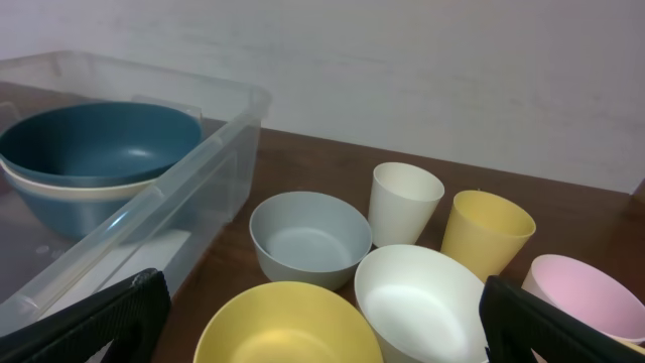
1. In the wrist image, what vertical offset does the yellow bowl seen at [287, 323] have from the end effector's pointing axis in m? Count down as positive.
+0.142
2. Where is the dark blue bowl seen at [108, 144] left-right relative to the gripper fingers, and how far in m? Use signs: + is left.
+0.244
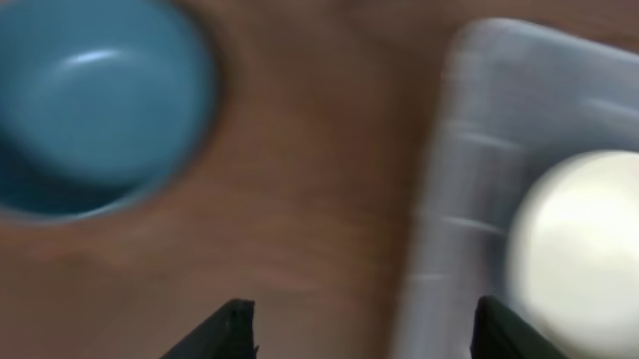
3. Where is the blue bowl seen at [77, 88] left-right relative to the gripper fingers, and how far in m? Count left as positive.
+0.217
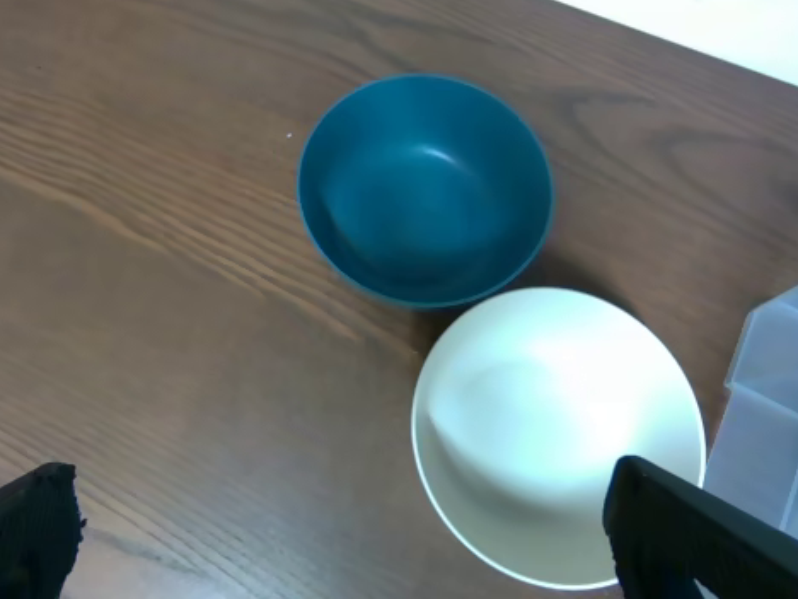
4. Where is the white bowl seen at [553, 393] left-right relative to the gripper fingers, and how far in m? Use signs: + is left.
-0.154
